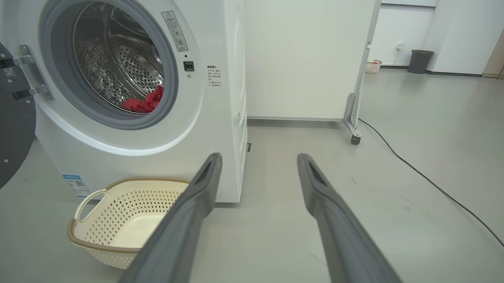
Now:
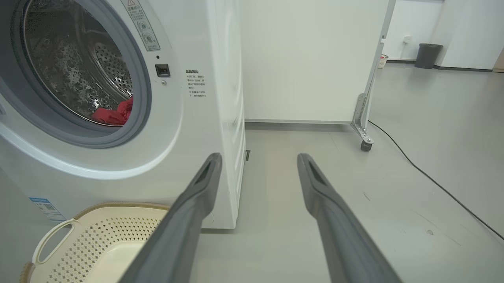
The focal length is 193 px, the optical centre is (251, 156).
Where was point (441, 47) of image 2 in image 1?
[432, 53]
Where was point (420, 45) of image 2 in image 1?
[412, 51]
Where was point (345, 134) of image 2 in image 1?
[338, 130]
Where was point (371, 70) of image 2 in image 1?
[359, 72]
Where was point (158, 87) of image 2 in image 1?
[184, 79]
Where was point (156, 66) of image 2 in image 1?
[184, 62]
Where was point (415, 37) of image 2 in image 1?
[407, 44]
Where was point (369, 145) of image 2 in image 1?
[358, 139]
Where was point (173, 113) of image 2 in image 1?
[194, 99]
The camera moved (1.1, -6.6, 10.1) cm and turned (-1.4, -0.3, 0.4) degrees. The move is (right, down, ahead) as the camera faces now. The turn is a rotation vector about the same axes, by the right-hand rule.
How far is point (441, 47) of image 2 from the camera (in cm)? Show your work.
In image 1: (432, 53)
Lens distortion: too large to triangulate
Estimated depth ≈ 244.7 cm
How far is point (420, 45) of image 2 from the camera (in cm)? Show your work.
In image 1: (412, 51)
Lens distortion: too large to triangulate
Estimated depth ≈ 261.0 cm
